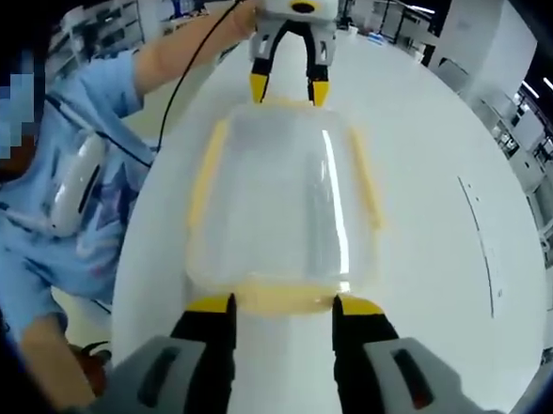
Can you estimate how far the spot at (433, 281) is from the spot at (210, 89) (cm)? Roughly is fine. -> 55 cm.
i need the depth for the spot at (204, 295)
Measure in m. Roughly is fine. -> 0.18 m.
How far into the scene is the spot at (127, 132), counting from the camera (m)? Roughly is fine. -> 0.32 m.
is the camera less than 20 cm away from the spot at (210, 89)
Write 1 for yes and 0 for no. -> 0
